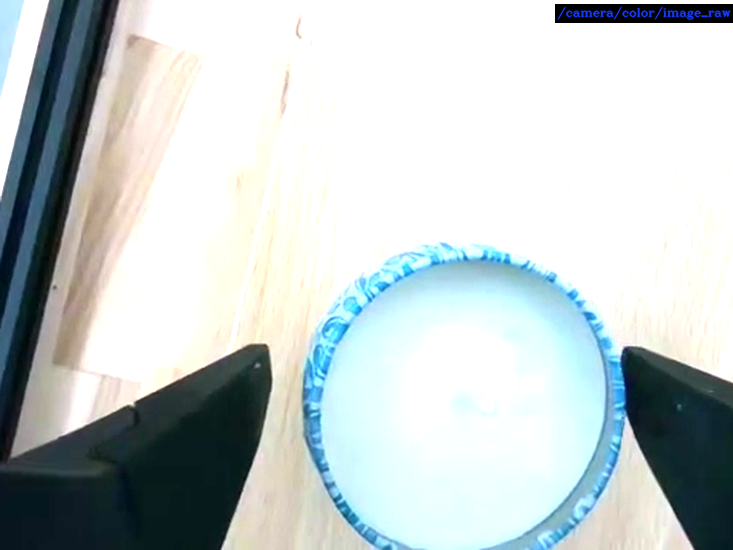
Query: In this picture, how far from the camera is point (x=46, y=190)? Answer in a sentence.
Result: Measured from the camera, point (x=46, y=190) is 25.1 centimetres away.
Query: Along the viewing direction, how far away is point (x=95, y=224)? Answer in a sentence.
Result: From the lens, point (x=95, y=224) is about 26.1 centimetres away.
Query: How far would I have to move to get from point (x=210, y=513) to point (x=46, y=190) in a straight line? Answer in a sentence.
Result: The real-world distance between point (x=210, y=513) and point (x=46, y=190) is approximately 22.7 centimetres.
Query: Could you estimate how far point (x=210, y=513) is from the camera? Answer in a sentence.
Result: The estimated depth of point (x=210, y=513) from the camera is 8.2 centimetres.
